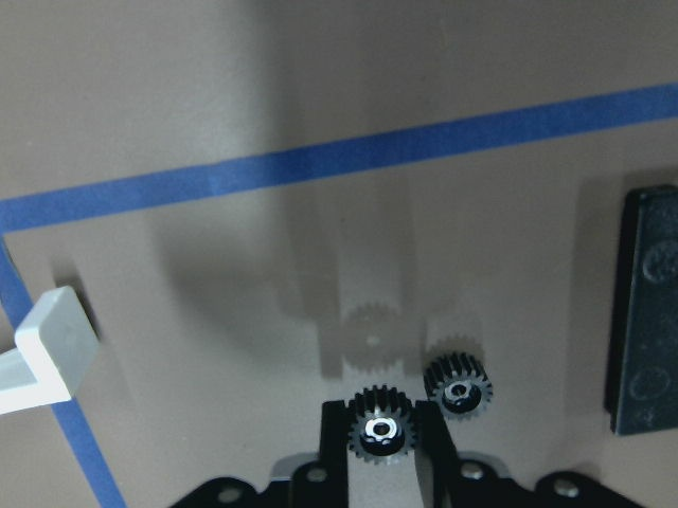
Point (71, 204) has a depth from the camera of 143mm.
Point (204, 275) has a depth from the camera of 154mm.
Point (606, 413) has a depth from the camera of 181mm.
Point (282, 425) has a depth from the camera of 177mm.
Point (431, 368) has a depth from the camera of 168mm.
Point (529, 336) has a depth from the camera of 167mm.
